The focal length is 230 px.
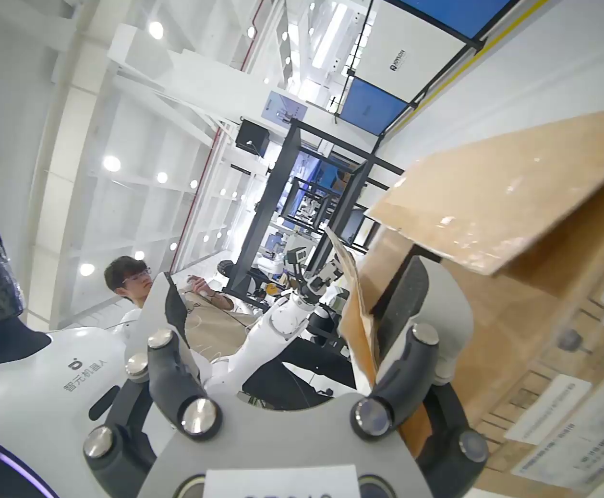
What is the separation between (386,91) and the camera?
116.18 inches

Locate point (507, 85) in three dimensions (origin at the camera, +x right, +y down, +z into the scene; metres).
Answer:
(1.356, -1.076, 1.416)

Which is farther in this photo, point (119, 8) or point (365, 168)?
point (119, 8)

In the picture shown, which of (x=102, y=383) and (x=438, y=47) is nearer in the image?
(x=102, y=383)

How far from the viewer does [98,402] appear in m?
0.340

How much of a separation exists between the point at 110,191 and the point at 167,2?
3191 mm

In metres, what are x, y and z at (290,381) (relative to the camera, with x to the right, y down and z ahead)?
(-0.051, 0.570, 0.982)

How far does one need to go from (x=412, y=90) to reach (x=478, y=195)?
3.446 m

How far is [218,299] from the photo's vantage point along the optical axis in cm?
120.2

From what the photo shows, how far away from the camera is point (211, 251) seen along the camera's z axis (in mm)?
6633

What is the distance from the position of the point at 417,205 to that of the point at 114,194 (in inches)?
204.84

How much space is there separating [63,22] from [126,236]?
3506 mm

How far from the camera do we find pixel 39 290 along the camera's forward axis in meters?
3.285

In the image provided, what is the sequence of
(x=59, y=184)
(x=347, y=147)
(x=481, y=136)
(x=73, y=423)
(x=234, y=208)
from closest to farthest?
(x=73, y=423) → (x=347, y=147) → (x=481, y=136) → (x=59, y=184) → (x=234, y=208)

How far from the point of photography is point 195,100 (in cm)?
402.3

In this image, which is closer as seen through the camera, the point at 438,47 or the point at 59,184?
the point at 438,47

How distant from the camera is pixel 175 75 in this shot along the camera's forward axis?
12.799 ft

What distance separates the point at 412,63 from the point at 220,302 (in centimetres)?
304.8

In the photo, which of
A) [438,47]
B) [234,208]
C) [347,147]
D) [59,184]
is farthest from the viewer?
[234,208]

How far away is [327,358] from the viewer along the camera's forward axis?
1.066 meters

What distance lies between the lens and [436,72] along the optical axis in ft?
7.868

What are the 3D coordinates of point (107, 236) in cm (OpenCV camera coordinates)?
(-366.7, -20.7, 418.1)

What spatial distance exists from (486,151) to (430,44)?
2892mm
